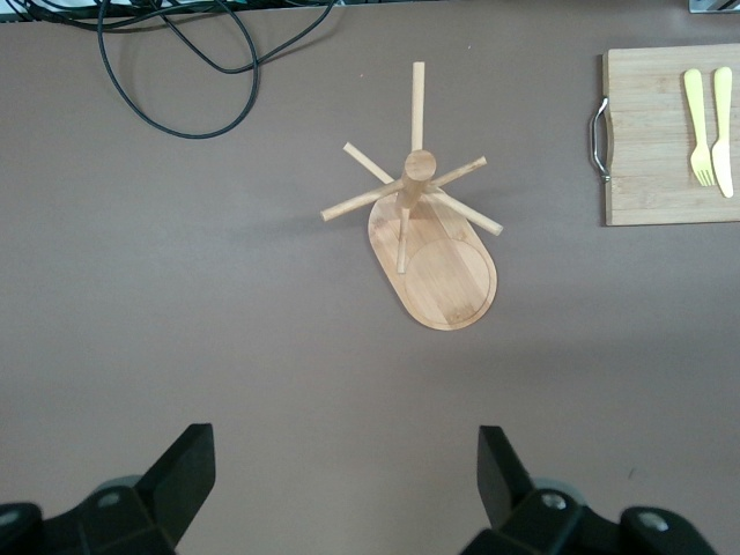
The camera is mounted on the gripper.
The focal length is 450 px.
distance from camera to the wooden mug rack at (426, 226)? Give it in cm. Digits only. 62.2
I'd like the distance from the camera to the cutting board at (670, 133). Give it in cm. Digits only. 60.7
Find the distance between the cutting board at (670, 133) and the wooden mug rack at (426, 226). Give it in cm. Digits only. 35.5
